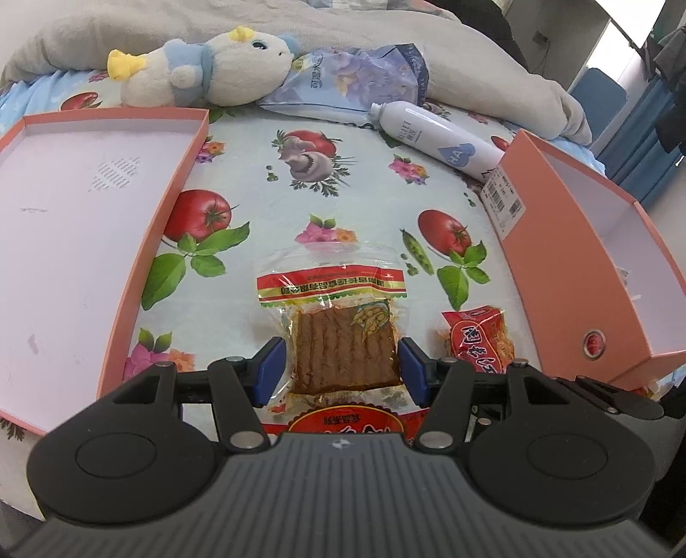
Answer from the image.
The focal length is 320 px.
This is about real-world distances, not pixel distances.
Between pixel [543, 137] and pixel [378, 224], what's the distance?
72.6 cm
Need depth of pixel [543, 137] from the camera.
70.8 cm
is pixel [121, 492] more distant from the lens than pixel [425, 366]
no
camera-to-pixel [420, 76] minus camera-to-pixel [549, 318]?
14.4 cm
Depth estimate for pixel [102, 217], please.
22.8 cm
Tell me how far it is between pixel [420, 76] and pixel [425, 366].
45.0 cm
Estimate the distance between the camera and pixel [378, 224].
31.8 cm
